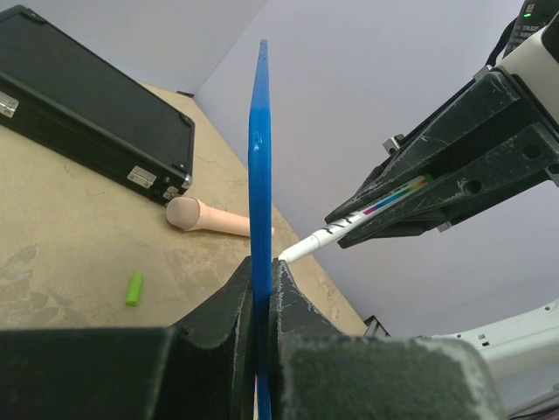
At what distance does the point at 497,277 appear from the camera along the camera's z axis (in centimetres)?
65.5

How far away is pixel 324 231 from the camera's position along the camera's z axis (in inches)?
7.75

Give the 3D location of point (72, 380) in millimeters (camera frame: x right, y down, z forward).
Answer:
(-25, 19, 39)

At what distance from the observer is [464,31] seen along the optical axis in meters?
0.65

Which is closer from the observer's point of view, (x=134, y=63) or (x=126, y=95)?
(x=126, y=95)

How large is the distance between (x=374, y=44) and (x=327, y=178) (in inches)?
11.98

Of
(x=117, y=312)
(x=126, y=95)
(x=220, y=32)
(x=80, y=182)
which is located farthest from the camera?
(x=220, y=32)

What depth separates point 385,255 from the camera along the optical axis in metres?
0.74

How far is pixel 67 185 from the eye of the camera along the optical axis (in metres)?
0.41

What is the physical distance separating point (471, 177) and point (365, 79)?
0.61 m

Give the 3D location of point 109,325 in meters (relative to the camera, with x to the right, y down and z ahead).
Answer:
(-0.172, 0.110, 0.331)

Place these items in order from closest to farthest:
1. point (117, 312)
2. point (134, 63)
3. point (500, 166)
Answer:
1. point (500, 166)
2. point (117, 312)
3. point (134, 63)

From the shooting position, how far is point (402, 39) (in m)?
0.70

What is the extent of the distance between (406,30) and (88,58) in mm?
597

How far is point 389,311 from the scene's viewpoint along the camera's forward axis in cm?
74.6

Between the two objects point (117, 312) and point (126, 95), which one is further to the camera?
point (126, 95)

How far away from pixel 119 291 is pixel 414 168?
0.32 meters

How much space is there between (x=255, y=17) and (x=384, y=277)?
2.291 feet

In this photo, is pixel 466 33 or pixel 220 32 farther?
pixel 220 32

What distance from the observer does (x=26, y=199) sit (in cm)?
35.4

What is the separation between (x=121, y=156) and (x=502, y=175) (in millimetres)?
425

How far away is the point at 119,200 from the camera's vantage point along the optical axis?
45.0 cm

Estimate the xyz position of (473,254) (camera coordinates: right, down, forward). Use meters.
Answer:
(0.374, 0.082, 0.670)
